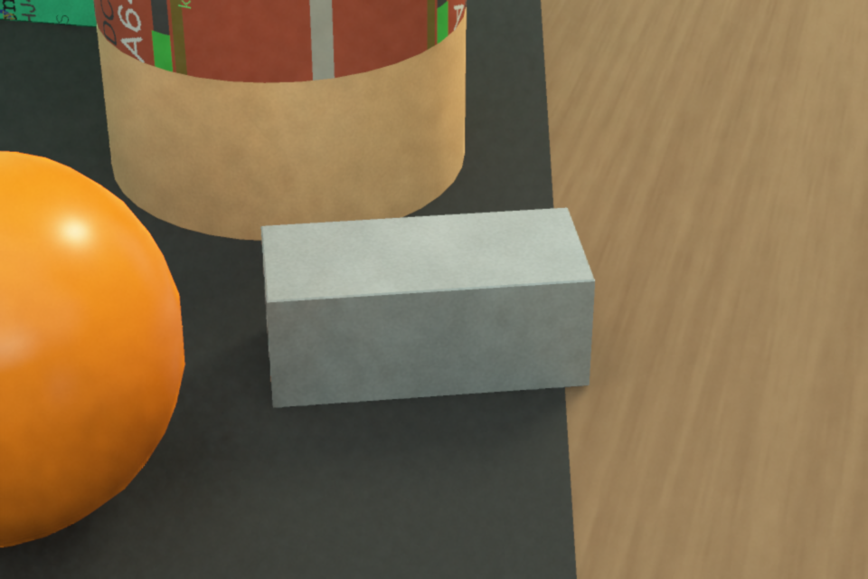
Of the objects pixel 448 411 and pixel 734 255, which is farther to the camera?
pixel 734 255

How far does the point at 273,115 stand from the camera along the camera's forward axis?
0.389 metres

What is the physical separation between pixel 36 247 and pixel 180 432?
2.77 inches

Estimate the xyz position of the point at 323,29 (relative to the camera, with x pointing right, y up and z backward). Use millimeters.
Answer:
(-24, 56, -380)

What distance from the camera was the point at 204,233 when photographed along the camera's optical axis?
0.409 meters

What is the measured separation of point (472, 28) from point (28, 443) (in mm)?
258

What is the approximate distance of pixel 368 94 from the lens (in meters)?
0.392

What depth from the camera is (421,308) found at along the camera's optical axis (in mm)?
342

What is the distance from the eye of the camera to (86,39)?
0.501m

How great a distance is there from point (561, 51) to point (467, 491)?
19.9 cm

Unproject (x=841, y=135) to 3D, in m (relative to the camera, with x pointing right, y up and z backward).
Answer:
(0.104, 0.039, -0.452)

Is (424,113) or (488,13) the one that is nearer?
(424,113)

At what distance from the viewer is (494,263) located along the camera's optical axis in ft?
1.143

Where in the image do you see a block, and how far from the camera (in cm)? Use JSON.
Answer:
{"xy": [426, 307], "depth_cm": 34.2}

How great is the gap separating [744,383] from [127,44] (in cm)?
15.5

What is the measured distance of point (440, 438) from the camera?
34.2 cm

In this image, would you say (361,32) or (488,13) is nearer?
(361,32)

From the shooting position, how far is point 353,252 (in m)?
0.352
